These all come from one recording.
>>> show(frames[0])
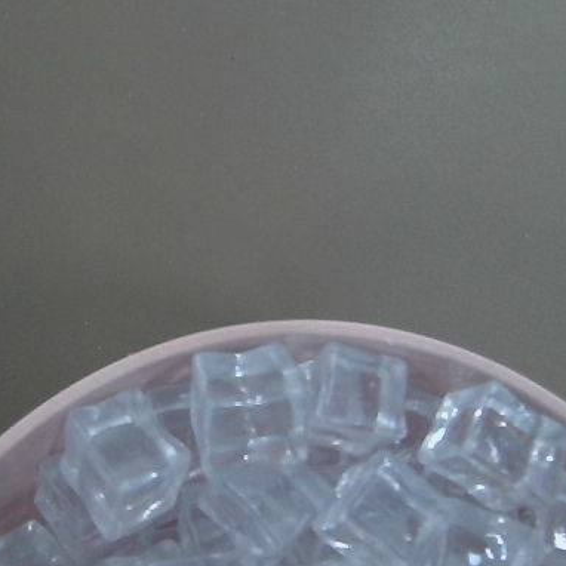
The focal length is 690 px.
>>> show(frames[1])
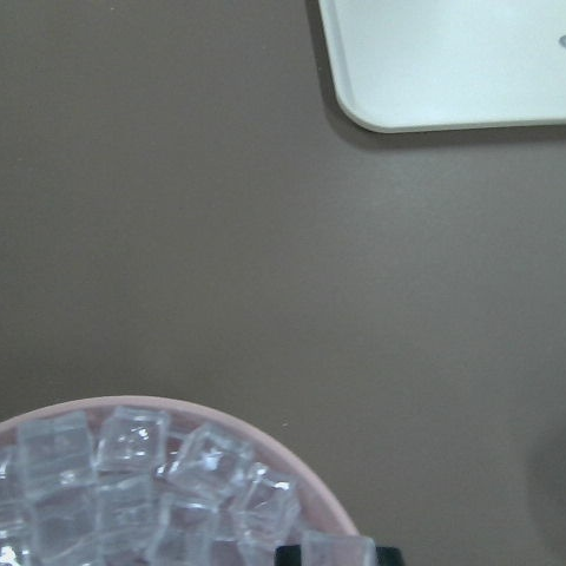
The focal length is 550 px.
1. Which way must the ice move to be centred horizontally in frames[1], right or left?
right
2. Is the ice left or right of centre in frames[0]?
right
